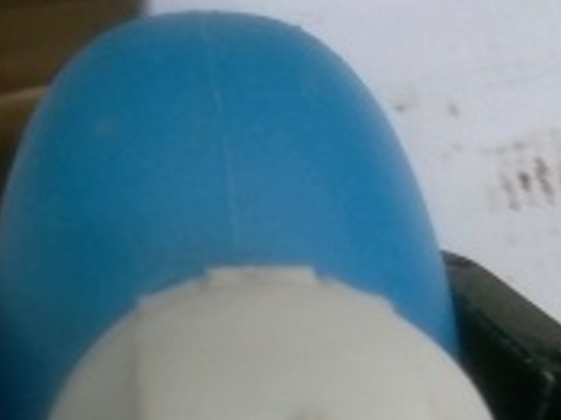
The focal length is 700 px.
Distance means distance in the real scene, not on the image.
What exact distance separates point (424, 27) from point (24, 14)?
0.244 m

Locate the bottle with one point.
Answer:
(209, 203)

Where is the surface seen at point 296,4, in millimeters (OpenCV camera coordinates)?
(7, -124, 445)

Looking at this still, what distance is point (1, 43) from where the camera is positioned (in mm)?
411

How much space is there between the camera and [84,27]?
42.2 centimetres

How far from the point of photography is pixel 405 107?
0.450 metres

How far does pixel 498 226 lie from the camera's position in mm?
454

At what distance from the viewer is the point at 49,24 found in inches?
16.45

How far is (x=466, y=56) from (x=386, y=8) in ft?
0.184

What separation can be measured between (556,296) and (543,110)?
0.112m

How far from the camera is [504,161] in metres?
0.457

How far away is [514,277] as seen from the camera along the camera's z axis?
0.452m

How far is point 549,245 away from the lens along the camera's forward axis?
1.501 feet

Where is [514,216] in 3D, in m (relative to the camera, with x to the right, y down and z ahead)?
(0.136, 0.005, 0.455)
